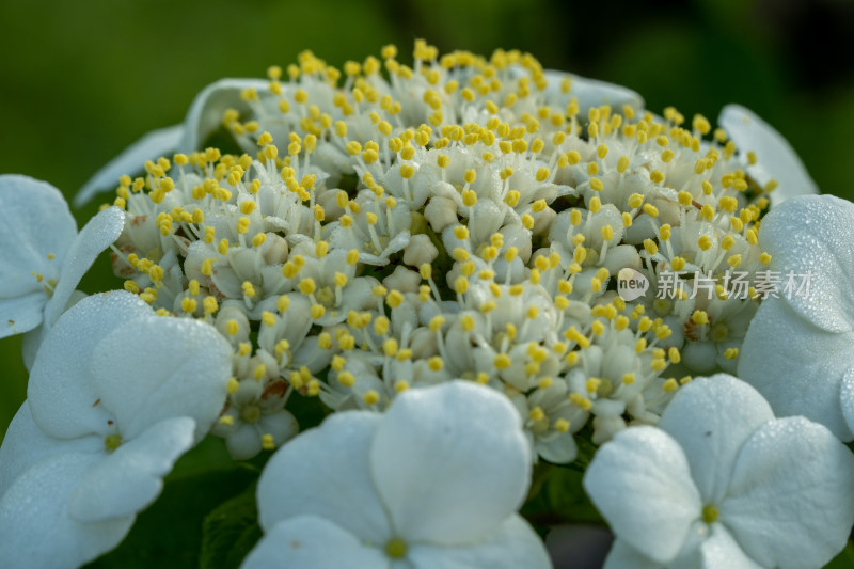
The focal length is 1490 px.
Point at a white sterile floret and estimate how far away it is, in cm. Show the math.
Pixel: (402, 488)
Edge pixels: (259, 511), (528, 467)
Size in pixels = √((528 − 259)² + (511 − 467)²) = 273 px
Physical size ≈ 2.0 cm
Depth = focal length × physical size / size in pixels = 1490 × 2.0 / 273 = 10.9 cm
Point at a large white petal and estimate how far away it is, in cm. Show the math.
Pixel: (449, 462)
Edge pixels: (428, 541), (473, 383)
Size in pixels = √((473 − 428)² + (541 − 383)²) = 164 px
Physical size ≈ 1.2 cm
Depth = focal length × physical size / size in pixels = 1490 × 1.2 / 164 = 10.9 cm
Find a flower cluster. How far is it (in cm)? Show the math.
Pixel: (449, 245)
Edge pixels: (124, 234), (764, 255)
Size in pixels = √((764 − 124)² + (255 − 234)²) = 640 px
Physical size ≈ 5.6 cm
Depth = focal length × physical size / size in pixels = 1490 × 5.6 / 640 = 13.0 cm
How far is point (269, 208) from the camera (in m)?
0.13
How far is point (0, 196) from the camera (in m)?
0.15
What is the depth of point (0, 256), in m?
0.14
